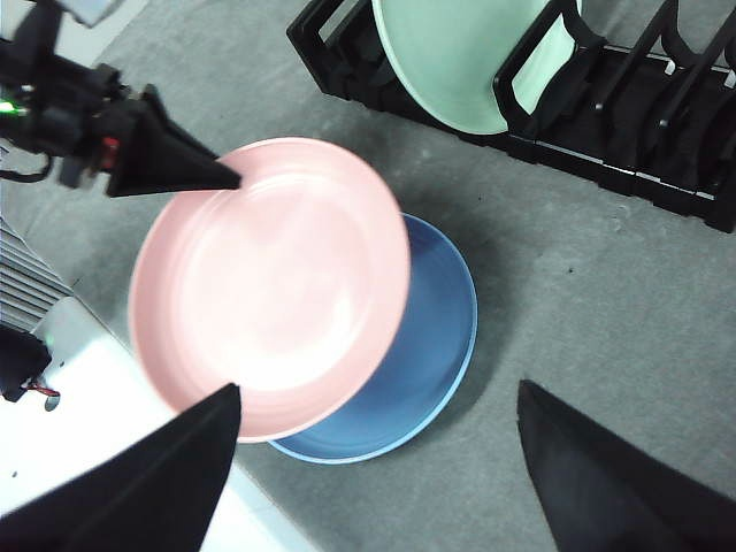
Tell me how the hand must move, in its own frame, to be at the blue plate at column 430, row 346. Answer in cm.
3.8 right; 11.0 down; 22.1 forward

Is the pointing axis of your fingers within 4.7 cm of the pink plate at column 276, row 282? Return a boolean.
false

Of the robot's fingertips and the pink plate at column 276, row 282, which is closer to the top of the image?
the pink plate at column 276, row 282

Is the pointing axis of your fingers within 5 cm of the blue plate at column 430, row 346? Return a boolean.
false

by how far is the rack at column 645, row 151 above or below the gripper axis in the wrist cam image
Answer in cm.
2.1 up

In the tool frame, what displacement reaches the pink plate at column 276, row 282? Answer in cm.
7.0 left; 6.3 down; 22.9 forward

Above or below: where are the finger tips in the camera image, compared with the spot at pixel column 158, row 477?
above

